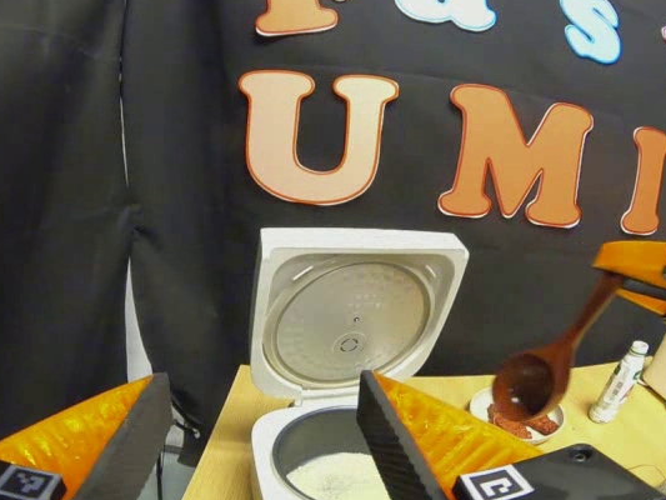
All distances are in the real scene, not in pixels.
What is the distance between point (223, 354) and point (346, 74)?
2.825 ft

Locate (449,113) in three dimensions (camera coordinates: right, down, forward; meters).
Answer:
(0.263, -0.326, 0.798)

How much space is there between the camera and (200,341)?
1011 mm

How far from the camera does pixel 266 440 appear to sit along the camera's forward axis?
0.417 m

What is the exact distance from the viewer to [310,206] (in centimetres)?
87.0

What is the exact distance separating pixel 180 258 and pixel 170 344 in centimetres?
28.9

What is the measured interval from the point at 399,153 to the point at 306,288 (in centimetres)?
52.1

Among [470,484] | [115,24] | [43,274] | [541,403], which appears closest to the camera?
[470,484]

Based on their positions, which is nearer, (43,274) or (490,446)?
(490,446)

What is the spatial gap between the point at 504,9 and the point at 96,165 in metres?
1.031

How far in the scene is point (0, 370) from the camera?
0.468m

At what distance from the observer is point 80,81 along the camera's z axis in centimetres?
61.6

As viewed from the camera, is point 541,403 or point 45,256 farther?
point 45,256

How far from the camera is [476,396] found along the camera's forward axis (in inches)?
28.82

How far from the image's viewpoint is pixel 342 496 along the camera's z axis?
0.431 meters

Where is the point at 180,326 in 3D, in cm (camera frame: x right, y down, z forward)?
(-39.5, 23.9, 98.7)

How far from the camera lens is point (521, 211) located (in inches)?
33.48

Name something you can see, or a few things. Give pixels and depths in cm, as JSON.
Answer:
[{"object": "wooden spoon", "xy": [550, 365], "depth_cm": 31.7}]
